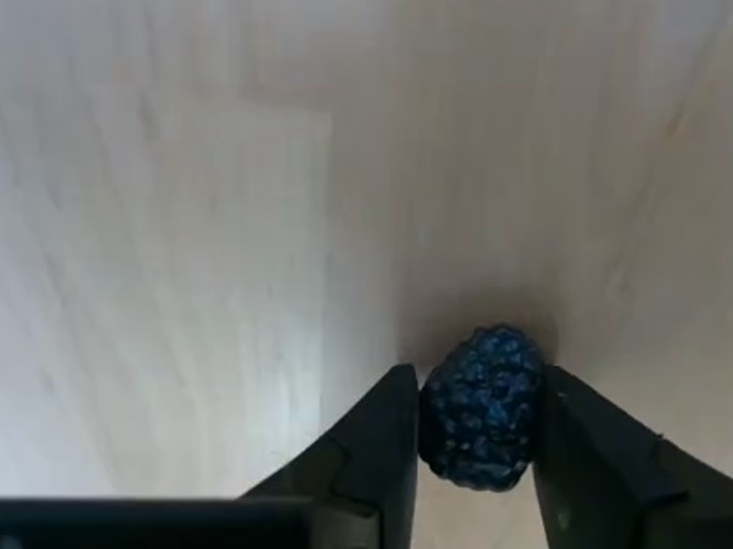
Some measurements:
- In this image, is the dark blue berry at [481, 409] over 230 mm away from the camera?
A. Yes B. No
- B. No
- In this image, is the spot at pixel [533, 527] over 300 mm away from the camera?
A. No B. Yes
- A. No
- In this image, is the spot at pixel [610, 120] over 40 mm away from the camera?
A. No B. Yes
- B. Yes
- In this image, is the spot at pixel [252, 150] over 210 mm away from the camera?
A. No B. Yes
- A. No
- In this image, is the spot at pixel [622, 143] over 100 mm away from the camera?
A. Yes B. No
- B. No
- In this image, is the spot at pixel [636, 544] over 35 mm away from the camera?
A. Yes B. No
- A. Yes
